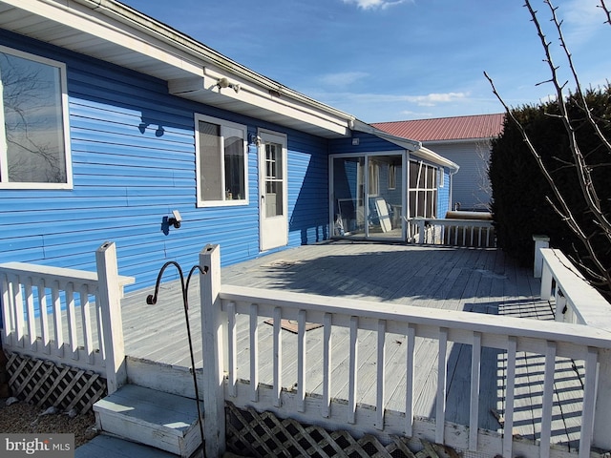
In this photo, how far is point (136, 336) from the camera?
2809 mm

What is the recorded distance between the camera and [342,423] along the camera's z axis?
72.4 inches

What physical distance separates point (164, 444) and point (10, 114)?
2.85 metres

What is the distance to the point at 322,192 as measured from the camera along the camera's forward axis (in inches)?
335

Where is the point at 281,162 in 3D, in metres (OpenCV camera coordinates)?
(-0.45, -1.22, 7.05)

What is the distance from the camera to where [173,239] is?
479 centimetres

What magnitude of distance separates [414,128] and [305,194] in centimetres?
1427

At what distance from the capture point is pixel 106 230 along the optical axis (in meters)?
3.95

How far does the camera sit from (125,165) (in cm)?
414

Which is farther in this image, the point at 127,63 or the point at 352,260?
the point at 352,260

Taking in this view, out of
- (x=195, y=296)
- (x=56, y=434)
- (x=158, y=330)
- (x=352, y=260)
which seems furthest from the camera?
(x=352, y=260)

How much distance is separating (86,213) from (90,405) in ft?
6.33

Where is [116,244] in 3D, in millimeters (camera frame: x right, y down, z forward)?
(-2003, 167, 4070)

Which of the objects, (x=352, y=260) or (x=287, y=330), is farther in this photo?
(x=352, y=260)

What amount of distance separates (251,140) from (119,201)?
260cm

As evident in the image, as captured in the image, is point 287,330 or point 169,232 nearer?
point 287,330

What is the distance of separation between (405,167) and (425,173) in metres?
2.56

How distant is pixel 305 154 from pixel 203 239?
332 cm

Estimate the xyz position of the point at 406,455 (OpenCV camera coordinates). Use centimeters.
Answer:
(46, 103, 173)

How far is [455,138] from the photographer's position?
1730cm

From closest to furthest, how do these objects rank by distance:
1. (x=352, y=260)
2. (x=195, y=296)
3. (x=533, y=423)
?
1. (x=533, y=423)
2. (x=195, y=296)
3. (x=352, y=260)

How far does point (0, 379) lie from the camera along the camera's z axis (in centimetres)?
286

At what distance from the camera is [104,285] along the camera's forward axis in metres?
2.25
